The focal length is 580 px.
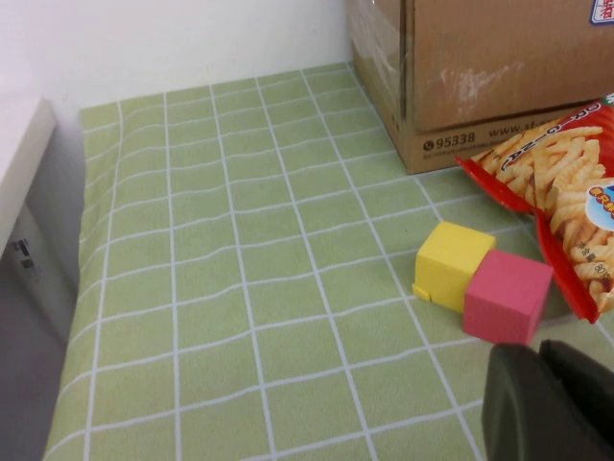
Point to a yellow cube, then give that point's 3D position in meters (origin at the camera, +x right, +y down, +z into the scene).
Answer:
(454,265), at (0.086, 0.015, 0.333)

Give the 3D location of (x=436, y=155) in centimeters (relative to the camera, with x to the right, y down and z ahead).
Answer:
(10.2, -6.5, 45.0)

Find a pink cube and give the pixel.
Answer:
[507, 297]

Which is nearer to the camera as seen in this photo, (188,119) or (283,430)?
(283,430)

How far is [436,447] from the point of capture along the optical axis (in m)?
0.289

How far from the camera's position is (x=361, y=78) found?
59.3cm

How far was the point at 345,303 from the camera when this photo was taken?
367mm

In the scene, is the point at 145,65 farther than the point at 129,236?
Yes

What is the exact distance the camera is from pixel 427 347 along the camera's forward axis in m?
0.334

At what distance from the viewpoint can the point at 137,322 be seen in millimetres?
376

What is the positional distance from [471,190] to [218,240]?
19.4 cm

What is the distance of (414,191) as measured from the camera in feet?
1.464

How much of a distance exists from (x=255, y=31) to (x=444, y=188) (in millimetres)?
277

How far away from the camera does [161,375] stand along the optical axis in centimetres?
34.2

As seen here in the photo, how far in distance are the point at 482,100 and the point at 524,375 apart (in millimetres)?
357

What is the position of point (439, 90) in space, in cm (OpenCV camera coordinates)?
(9.5, -10.4, 40.8)

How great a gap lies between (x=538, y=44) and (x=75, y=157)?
19.31 inches

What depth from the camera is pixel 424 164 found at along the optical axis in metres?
0.456

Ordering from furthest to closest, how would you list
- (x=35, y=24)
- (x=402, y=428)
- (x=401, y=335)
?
(x=35, y=24) > (x=401, y=335) > (x=402, y=428)
